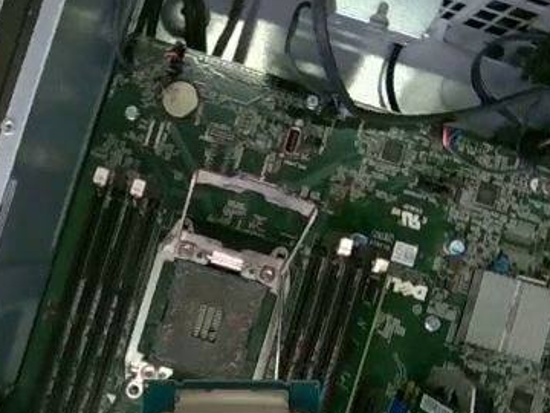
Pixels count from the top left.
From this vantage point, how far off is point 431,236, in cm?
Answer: Roughly 35.4 centimeters.
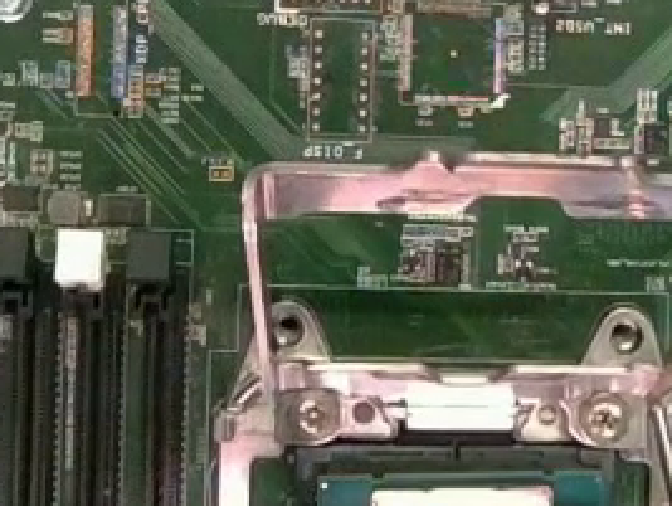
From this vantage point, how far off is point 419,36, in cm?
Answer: Roughly 16.1 centimeters.
